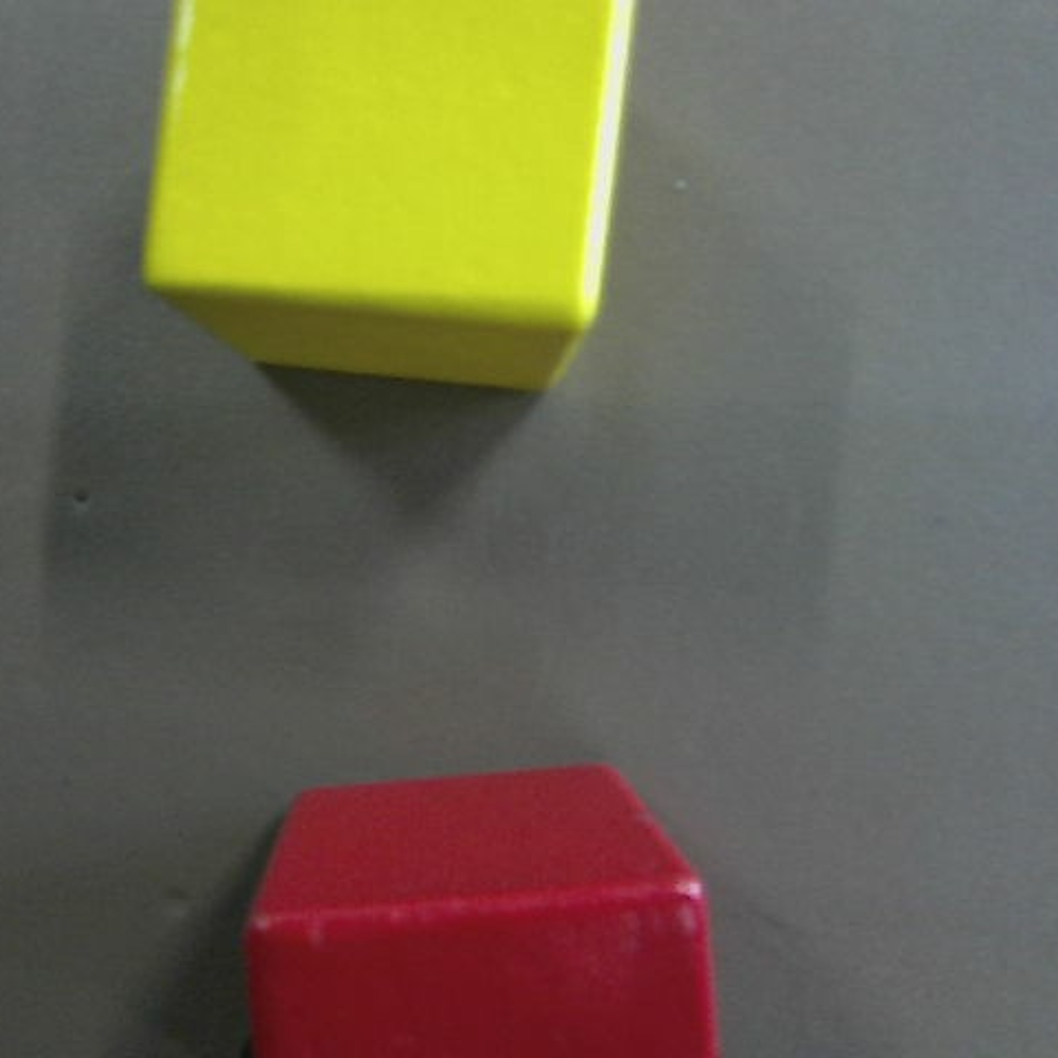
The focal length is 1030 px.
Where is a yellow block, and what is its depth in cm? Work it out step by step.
Pixel: (386, 170)
Edge pixels: (159, 153), (609, 198)
Span in pixels = √((609 − 159)² + (198 − 153)²) = 452 px
Actual span ≈ 4.9 cm
Distance = focal length × actual span / span in pixels = 1030 × 4.9 / 452 = 11.2 cm
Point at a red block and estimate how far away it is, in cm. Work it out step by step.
Pixel: (479, 915)
Edge pixels: (252, 911), (704, 911)
Span in pixels = 704 − 252 = 452 px
Actual span ≈ 5.0 cm
Distance = focal length × actual span / span in pixels = 1030 × 5.0 / 452 = 11.4 cm
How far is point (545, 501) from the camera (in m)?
0.16
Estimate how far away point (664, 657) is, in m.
0.16
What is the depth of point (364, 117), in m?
0.11
